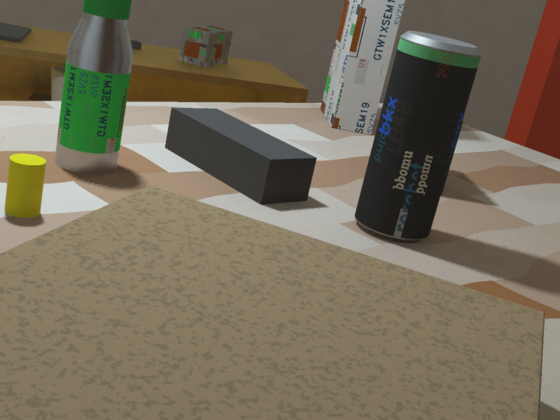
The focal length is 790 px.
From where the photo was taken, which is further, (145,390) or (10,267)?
(10,267)

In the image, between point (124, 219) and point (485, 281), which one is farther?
point (485, 281)

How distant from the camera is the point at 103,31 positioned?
502 mm

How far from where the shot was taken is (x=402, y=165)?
1.670 feet

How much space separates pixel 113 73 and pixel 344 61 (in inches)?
13.98

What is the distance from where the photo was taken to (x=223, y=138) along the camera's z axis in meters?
0.57

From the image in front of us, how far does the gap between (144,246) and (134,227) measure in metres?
0.02

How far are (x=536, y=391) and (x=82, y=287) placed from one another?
0.17 metres

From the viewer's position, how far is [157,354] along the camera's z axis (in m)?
0.26

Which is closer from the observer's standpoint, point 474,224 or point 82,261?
point 82,261

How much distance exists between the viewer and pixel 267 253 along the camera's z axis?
35.4cm

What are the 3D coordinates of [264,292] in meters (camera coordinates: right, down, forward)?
(-0.006, 0.033, 0.315)

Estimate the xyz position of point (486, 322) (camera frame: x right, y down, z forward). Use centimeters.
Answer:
(8.7, 4.7, 33.3)

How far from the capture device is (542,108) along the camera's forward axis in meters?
1.68

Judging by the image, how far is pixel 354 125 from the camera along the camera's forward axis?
2.698 ft

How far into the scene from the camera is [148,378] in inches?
9.48

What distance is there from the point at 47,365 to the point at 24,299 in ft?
0.14
